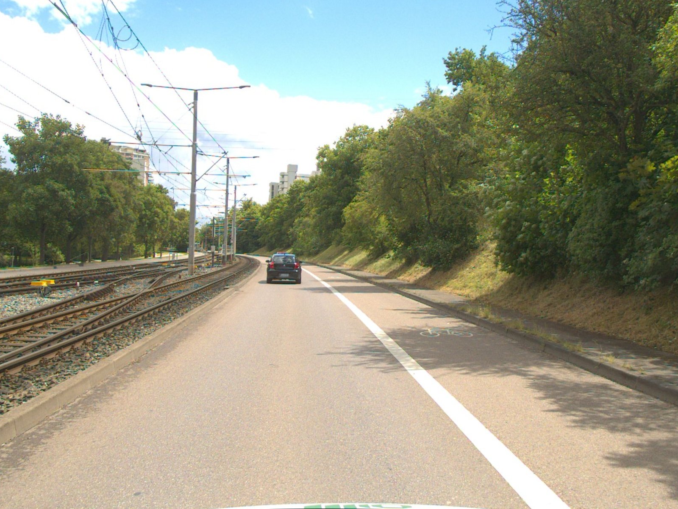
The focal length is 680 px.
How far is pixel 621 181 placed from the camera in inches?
546

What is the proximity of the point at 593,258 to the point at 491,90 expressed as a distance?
376 centimetres

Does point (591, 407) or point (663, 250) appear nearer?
point (591, 407)

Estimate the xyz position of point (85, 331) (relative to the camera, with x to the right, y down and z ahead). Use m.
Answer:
(-4.72, 1.36, 12.64)

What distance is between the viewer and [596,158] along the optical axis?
1382 cm

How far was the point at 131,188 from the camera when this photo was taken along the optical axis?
72.2 meters

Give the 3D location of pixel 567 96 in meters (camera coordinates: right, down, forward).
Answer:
(4.55, -2.99, 13.71)

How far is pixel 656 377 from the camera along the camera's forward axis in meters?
7.98

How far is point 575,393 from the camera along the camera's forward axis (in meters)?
7.86

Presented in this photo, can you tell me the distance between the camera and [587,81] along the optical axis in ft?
44.4

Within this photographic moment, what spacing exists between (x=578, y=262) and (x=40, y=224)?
1621 inches

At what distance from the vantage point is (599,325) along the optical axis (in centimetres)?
1306

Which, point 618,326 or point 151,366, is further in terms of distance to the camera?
point 618,326

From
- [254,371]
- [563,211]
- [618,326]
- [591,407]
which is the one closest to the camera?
[591,407]

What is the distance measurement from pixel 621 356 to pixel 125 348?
7.07 meters

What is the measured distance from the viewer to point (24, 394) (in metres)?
6.88

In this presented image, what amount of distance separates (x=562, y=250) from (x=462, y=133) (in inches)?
524

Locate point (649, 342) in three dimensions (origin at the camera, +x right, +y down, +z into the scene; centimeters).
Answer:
(492, 134, 1100)

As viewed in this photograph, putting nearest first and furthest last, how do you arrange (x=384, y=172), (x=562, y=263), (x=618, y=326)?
(x=618, y=326)
(x=562, y=263)
(x=384, y=172)

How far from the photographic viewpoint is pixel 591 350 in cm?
1006

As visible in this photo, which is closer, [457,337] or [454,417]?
[454,417]

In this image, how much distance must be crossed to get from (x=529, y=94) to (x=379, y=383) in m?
9.61

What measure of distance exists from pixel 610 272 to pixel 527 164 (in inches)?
212
